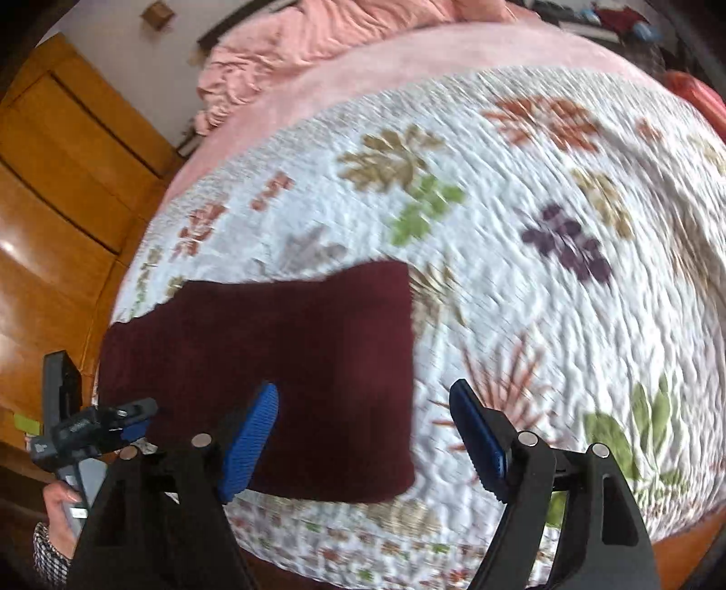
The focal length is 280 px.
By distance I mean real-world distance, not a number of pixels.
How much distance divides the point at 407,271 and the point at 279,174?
0.30 m

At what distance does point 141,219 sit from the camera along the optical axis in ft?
4.83

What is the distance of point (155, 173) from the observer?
5.110 ft

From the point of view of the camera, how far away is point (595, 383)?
0.432ft

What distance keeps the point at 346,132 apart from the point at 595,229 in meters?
0.37

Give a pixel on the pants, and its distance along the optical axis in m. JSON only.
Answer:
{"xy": [282, 363], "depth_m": 0.226}

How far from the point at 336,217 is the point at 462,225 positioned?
137 mm

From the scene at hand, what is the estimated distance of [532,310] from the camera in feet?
0.57

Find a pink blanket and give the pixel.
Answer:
(344, 59)

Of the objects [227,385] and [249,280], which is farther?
[249,280]

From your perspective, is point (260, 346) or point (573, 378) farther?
point (260, 346)

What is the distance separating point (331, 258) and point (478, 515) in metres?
0.25

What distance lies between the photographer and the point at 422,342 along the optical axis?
20.2 cm

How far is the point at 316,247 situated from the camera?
0.29m

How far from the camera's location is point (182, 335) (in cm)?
31.7

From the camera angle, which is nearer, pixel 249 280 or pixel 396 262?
pixel 396 262

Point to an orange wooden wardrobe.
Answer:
[59, 172]

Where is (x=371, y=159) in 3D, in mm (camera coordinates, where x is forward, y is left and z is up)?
(316, -12, 191)

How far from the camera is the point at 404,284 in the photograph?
21.9cm

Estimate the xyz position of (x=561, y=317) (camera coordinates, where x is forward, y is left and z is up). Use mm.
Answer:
(161, -142, -6)
